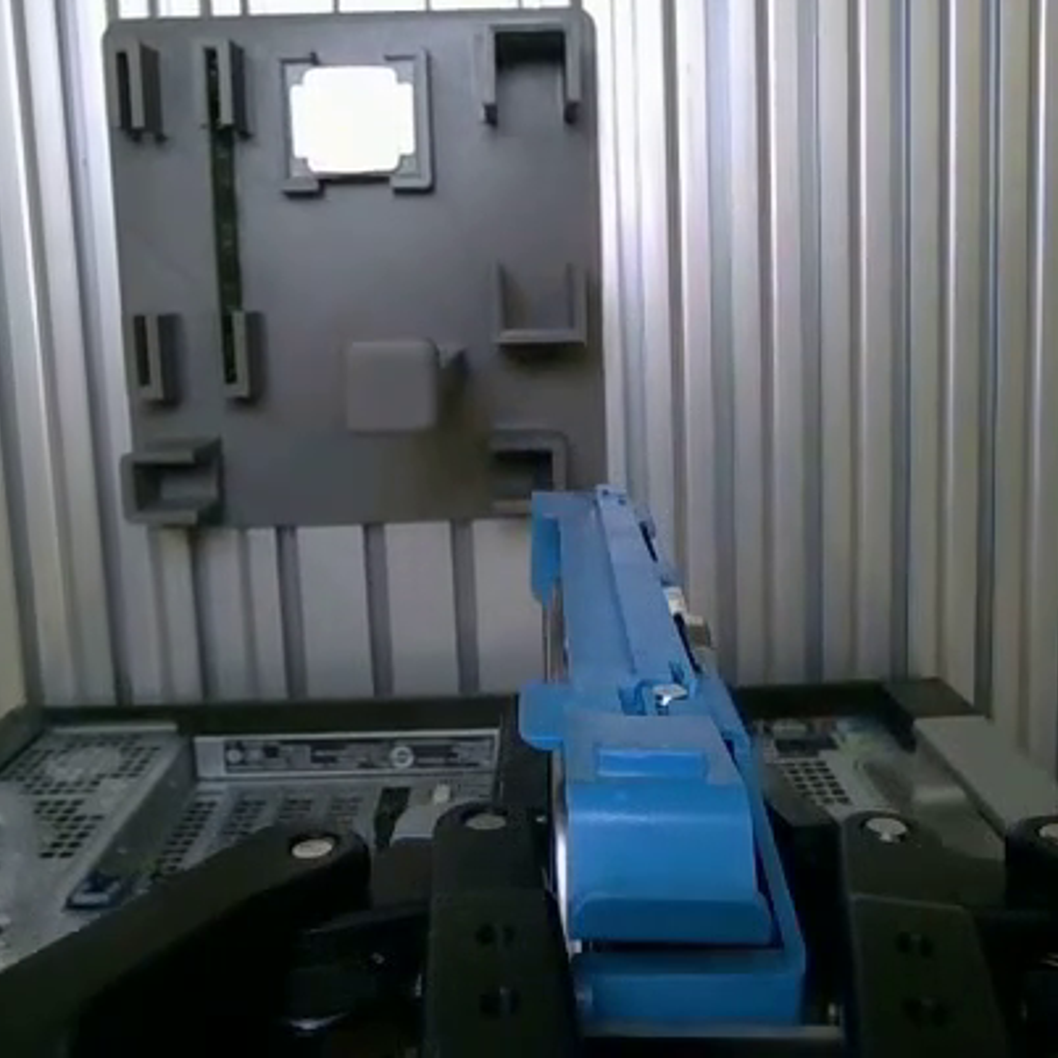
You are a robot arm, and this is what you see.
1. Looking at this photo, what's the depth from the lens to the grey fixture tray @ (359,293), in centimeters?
44.8 centimeters
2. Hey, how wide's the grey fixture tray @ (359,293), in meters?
0.203 meters
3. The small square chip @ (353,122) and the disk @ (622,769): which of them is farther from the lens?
the small square chip
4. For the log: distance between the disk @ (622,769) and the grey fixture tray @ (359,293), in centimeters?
35.5 centimeters
